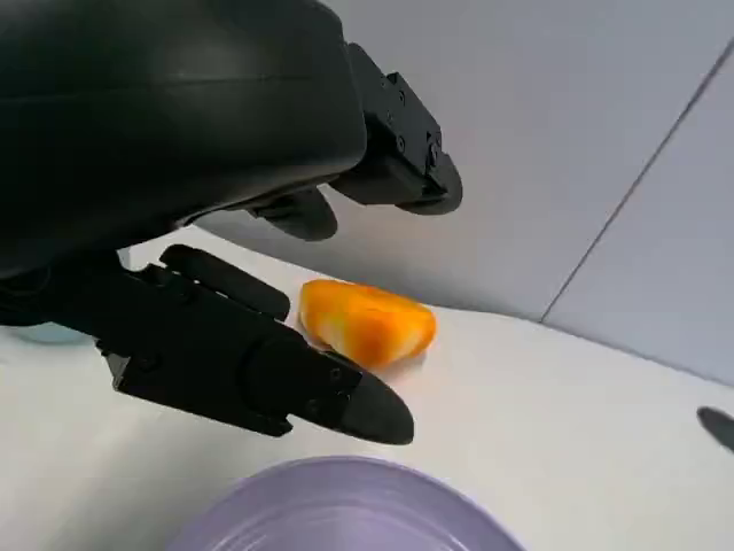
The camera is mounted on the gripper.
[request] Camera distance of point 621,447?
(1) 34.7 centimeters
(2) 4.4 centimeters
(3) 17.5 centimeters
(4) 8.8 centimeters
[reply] 1
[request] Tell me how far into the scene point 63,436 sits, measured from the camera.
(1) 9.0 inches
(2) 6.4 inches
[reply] 1
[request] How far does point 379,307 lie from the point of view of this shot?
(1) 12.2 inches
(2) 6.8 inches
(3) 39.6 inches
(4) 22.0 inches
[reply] 1
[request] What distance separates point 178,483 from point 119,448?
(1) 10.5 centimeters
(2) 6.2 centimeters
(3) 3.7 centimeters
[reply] 3
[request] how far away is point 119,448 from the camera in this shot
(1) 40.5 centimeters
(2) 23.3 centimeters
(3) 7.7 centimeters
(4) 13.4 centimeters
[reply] 2
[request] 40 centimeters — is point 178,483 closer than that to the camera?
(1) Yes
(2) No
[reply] 1
